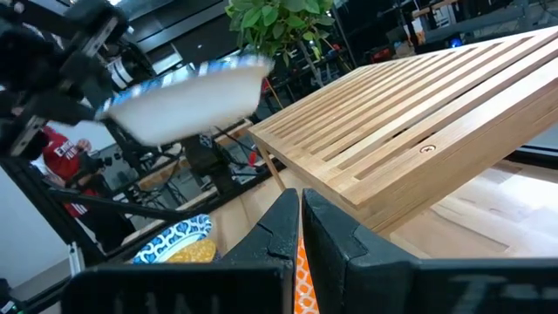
Prompt: farther from camera: pixel column 521, row 109 than pixel column 184, row 19?
Response: no

Prompt: From this vantage point, how far off is pixel column 73, row 220? A rough figure will do.
Response: 26 inches

Prompt: Report the depth value at pixel column 447, row 197. A rough figure will do.
Response: 15 inches

Prompt: What's the z-distance of pixel column 476, row 98 from the camera? A rough figure will do.
Response: 8 inches

Prompt: dist pixel column 521, row 109 to pixel column 184, row 19? A rough figure will do.
Response: 178 inches

Prompt: Based on this photo, what's the distance between pixel column 73, row 220 and pixel column 447, row 197? A rough figure will do.
Response: 30 inches

